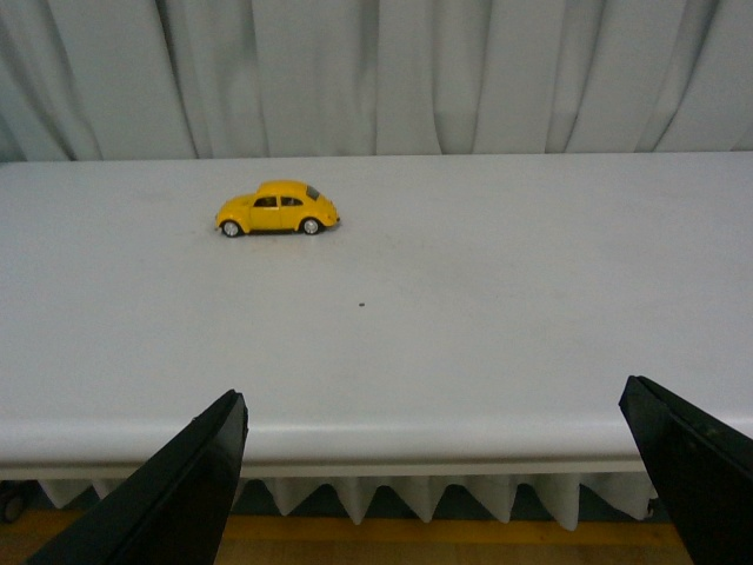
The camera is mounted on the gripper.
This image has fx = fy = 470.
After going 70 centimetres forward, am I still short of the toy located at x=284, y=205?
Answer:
nope
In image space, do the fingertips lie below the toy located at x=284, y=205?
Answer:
yep
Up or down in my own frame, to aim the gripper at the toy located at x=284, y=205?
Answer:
down
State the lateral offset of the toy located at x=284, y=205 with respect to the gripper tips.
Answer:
left 104 millimetres
